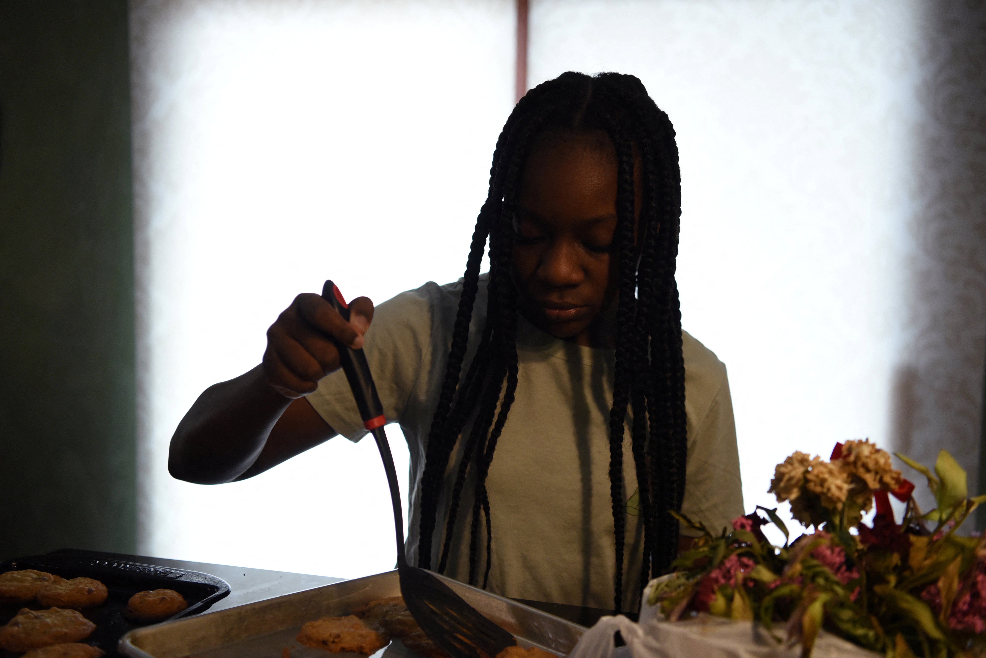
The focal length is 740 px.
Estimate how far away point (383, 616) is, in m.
0.757
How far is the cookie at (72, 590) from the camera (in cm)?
85.8
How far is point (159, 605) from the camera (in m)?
0.825
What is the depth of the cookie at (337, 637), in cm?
70.9
